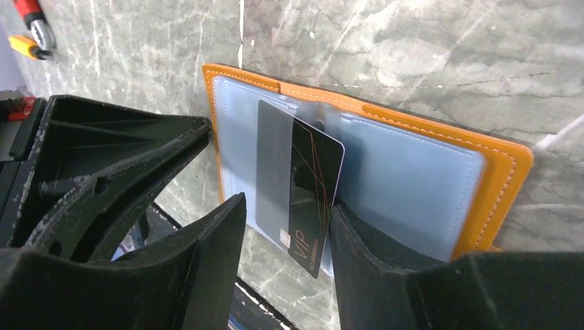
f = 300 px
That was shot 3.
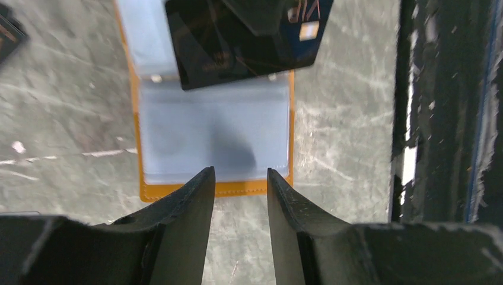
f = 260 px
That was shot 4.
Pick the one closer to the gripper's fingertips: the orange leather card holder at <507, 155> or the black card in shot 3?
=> The black card
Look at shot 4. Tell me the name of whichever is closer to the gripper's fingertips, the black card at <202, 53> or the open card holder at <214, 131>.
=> The open card holder
